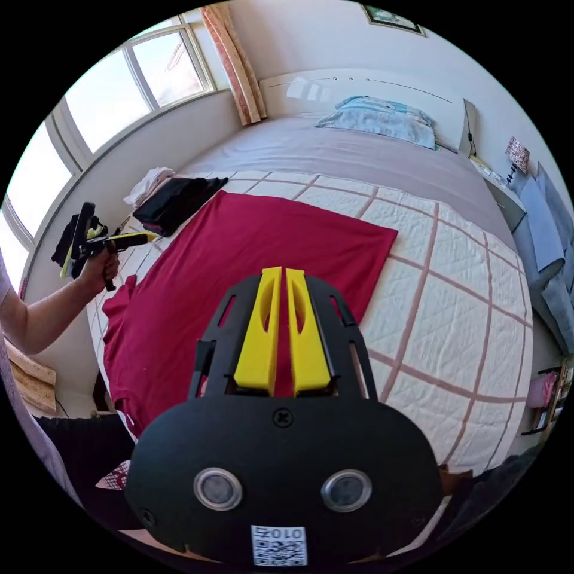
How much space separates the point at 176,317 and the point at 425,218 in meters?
0.610

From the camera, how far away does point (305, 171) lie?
46.8cm

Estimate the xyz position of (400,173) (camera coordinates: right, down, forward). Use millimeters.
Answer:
(376, -401, 399)

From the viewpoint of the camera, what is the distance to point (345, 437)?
39 mm

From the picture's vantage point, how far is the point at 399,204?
332 mm

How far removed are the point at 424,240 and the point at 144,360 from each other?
0.658m

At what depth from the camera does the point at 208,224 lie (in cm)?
42.0

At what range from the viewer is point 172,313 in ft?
1.010

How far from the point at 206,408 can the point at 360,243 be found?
1.086ft

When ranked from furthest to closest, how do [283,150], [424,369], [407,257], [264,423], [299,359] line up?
[283,150] → [407,257] → [424,369] → [299,359] → [264,423]

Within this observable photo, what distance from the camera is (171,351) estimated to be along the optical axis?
26.7 centimetres

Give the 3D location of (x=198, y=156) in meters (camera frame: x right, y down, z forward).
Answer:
(-0.724, -1.093, 0.951)

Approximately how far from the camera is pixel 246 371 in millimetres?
63

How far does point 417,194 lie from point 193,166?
4.125 ft

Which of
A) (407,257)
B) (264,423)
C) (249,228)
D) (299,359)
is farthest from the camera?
(249,228)

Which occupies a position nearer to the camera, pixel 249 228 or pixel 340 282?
pixel 340 282

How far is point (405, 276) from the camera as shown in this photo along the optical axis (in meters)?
0.253

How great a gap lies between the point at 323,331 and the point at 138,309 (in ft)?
1.590

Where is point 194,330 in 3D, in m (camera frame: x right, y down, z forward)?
(-0.176, 0.070, 0.280)

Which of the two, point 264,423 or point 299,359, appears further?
point 299,359

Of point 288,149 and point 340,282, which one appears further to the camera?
point 288,149

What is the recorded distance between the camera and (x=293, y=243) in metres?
0.324

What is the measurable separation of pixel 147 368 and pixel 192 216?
0.470 metres
